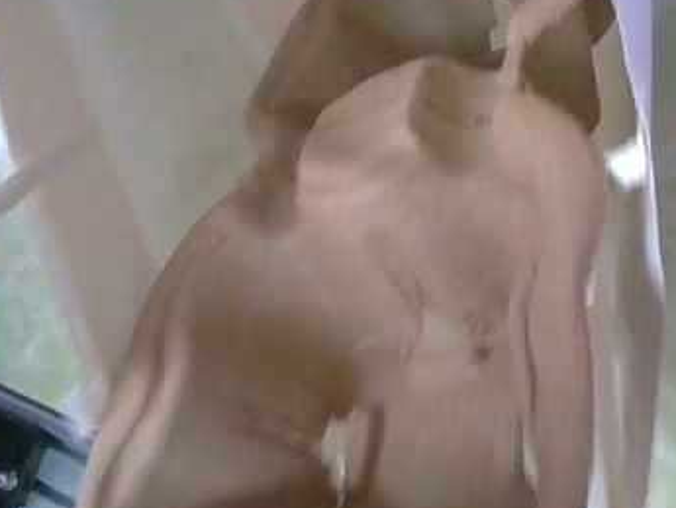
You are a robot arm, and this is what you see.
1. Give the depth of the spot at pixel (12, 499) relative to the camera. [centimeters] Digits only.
51.5
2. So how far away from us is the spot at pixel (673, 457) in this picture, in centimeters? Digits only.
34.5
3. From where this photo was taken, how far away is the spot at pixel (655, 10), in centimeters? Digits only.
40.4
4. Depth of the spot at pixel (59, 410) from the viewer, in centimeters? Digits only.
52.6
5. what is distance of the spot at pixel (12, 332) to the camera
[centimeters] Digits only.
56.2
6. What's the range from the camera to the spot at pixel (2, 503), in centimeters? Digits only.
51.8
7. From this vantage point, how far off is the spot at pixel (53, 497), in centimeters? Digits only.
51.1
